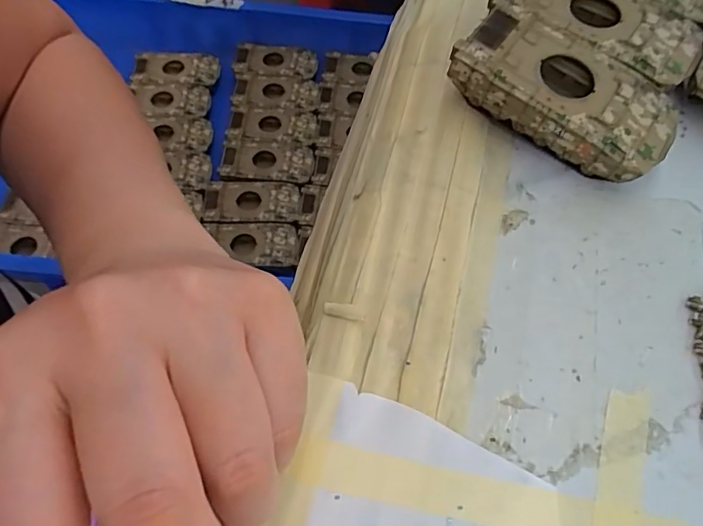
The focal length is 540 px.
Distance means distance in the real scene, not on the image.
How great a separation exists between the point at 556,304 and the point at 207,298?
0.14m

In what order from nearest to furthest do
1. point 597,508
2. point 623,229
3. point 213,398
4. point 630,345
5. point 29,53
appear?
point 213,398
point 597,508
point 630,345
point 623,229
point 29,53

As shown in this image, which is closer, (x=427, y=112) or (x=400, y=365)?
(x=400, y=365)

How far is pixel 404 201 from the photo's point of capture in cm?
22.5

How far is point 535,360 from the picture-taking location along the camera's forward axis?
0.644 feet

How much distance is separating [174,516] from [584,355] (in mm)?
155

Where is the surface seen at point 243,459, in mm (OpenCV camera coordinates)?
(-24, 43, 119)

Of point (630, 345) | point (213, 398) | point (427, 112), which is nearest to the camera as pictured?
point (213, 398)

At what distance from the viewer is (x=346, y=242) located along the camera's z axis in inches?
8.59

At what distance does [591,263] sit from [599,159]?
44mm

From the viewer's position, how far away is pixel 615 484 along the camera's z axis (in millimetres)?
175

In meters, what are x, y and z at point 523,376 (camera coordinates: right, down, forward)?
(0.063, 0.042, 0.194)

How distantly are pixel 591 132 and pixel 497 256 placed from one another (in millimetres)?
64

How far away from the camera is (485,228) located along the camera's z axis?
8.80 inches

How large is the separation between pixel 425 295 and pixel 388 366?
0.099 feet

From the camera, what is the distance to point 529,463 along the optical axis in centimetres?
17.9

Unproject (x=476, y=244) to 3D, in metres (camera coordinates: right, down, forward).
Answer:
(0.051, -0.008, 0.218)

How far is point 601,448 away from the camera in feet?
0.59

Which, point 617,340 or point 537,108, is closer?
point 617,340

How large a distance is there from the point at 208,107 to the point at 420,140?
460 millimetres

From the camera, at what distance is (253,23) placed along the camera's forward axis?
668mm

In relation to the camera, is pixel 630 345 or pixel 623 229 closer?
pixel 630 345

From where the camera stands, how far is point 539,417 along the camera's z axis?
18.7cm
